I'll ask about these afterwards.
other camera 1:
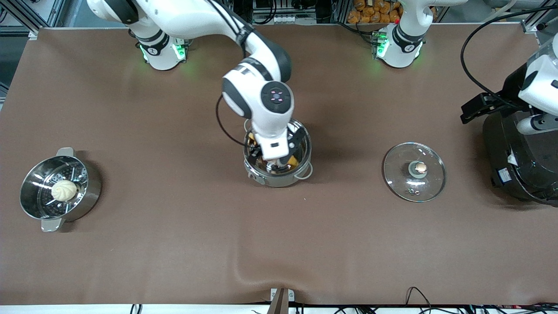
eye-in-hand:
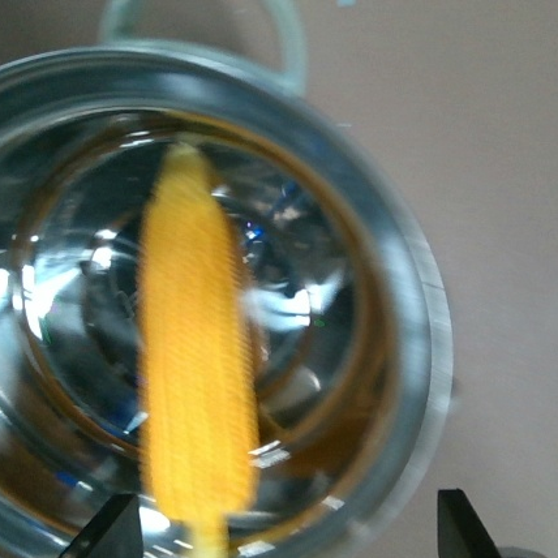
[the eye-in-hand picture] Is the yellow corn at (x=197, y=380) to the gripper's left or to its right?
Left
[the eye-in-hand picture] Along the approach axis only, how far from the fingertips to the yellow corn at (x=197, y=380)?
~7.3 cm
